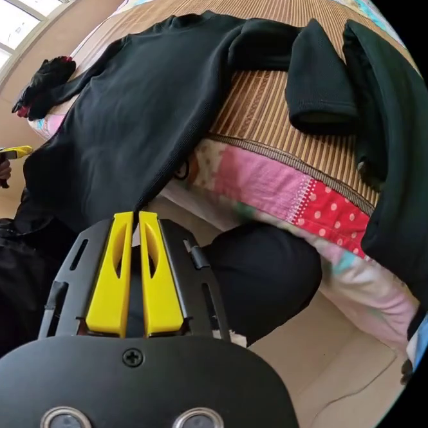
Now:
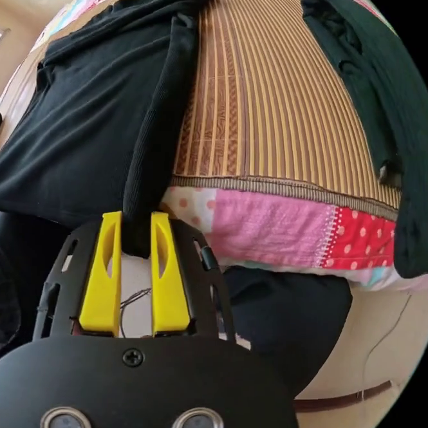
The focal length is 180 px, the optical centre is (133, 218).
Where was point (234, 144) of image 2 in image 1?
[249, 120]
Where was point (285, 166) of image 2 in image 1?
[279, 140]
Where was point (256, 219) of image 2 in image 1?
[248, 168]
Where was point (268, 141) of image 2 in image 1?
[272, 124]
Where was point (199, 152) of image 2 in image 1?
[224, 121]
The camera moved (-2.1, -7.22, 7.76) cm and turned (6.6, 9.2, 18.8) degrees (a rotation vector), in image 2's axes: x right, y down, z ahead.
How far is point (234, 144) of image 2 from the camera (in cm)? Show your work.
In image 1: (249, 120)
Lens distortion: too large to triangulate
Depth by eye ≈ 14.4 cm
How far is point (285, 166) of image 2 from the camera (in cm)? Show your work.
In image 1: (279, 140)
Lens distortion: too large to triangulate
Depth by eye ≈ 11.8 cm
